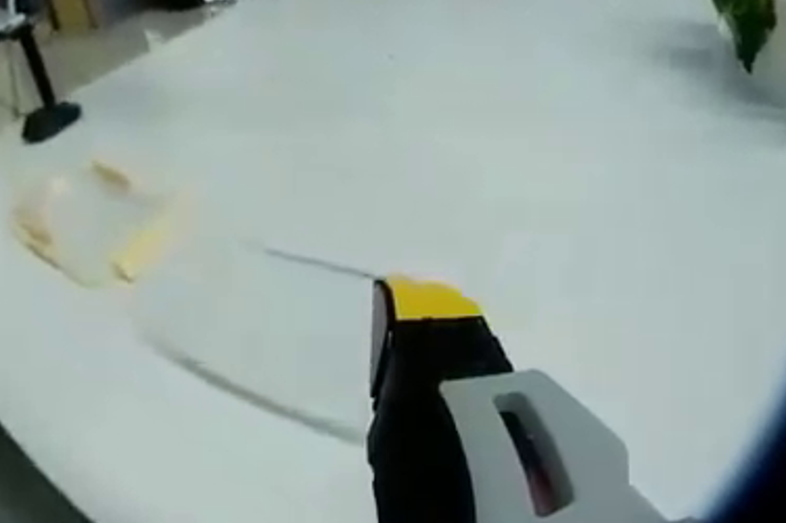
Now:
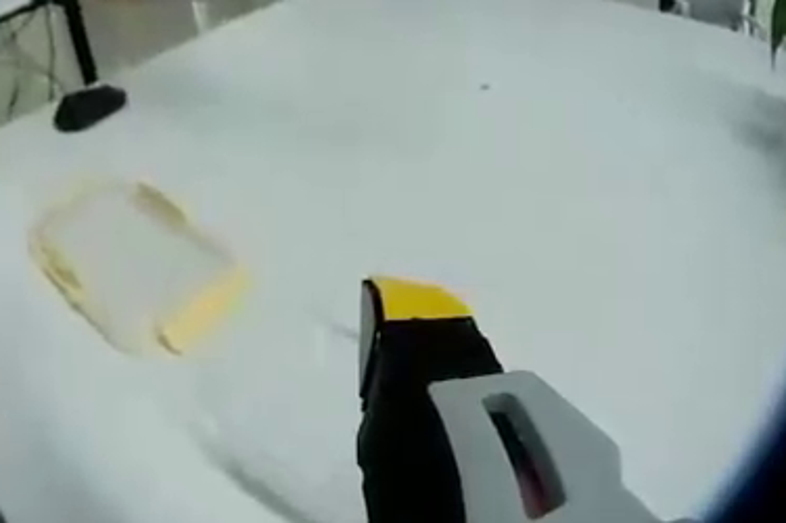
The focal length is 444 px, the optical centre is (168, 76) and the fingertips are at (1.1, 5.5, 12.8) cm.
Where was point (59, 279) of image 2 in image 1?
[34, 242]
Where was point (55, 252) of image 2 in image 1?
[30, 226]
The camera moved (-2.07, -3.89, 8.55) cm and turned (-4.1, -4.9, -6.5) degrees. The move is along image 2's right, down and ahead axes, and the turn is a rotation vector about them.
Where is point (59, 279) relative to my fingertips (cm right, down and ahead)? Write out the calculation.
In image 1: (34, 242)
Lens distortion: large, but it has little effect on this depth
With the camera's turn undone = (34, 242) rotated by (4.1, 4.9, 6.5) degrees = (62, 190)
Shift in y = 190 − 279 = -89 px
Pixels from centre = 190 − 76 = 114 px
Depth = (focal length × move down − pixels from centre × move ahead) / shift = (444 × (-3.89) − 114 × 8.55) / (-89) = (-1727.16 − 974.7) / (-89) = -2701.86 / (-89) = 30.4 cm
Right of the camera ≈ -8.2 cm
Down from the camera ≈ 15.4 cm
Offset = (right, down, depth) − fingertips = (-8.2, 15.4, 30.4) − (1.1, 5.5, 12.8) = (-9.3, 9.9, 17.6) cm
Between the fingers? no
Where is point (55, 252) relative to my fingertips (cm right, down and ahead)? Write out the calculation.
In image 1: (30, 226)
Lens distortion: large, but it has little effect on this depth
With the camera's turn undone = (30, 226) rotated by (4.1, 4.9, 6.5) degrees = (59, 175)
Shift in y = 175 − 252 = -77 px
Pixels from centre = 175 − 76 = 99 px
Depth = (focal length × move down − pixels from centre × move ahead) / shift = (444 × (-3.89) − 99 × 8.55) / (-77) = (-1727.16 − 846.45) / (-77) = -2573.61 / (-77) = 33.4 cm
Right of the camera ≈ -9.3 cm
Down from the camera ≈ 14.4 cm
Offset = (right, down, depth) − fingertips = (-9.3, 14.4, 33.4) − (1.1, 5.5, 12.8) = (-10.4, 8.9, 20.6) cm
Between the fingers? no
